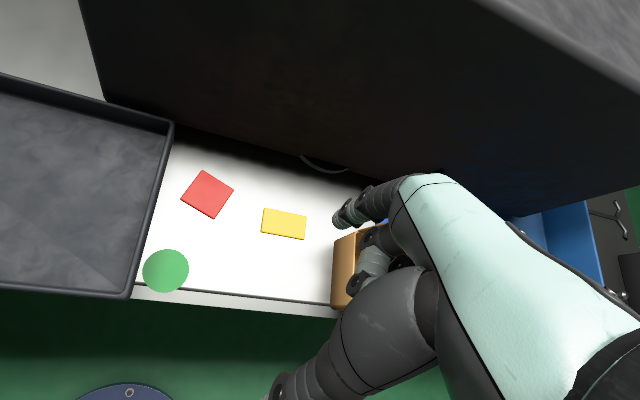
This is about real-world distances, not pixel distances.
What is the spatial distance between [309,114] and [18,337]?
49.13 inches

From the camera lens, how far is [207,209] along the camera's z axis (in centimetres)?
60.1

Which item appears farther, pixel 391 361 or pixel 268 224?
pixel 268 224

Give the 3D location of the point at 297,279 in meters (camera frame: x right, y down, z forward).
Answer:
(-0.043, 0.152, 0.640)

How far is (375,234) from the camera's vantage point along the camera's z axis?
7.10 inches

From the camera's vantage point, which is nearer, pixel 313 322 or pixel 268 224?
pixel 268 224

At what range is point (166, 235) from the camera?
0.569m

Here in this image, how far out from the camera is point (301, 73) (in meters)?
0.477

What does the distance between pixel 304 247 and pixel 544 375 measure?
61.2 cm

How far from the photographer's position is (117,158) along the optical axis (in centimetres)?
56.7

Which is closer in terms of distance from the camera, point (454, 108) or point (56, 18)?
point (454, 108)

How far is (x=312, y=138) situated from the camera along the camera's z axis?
2.092ft

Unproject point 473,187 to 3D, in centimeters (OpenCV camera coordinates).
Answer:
(35.9, -2.9, 78.4)

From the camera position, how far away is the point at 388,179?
0.780 metres

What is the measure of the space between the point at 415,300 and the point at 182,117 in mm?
608

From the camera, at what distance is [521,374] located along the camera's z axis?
0.208 feet

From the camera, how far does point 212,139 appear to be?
65.5 cm

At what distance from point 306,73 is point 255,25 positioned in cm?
9.7

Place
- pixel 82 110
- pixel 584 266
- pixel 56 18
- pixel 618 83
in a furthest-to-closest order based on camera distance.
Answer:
1. pixel 584 266
2. pixel 56 18
3. pixel 82 110
4. pixel 618 83

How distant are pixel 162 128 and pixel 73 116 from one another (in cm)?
13.7

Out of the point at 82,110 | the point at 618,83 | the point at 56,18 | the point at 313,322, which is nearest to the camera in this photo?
the point at 618,83

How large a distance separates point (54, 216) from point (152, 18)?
0.330 meters

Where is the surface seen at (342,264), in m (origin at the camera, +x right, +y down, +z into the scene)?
(0.043, 0.122, 0.634)
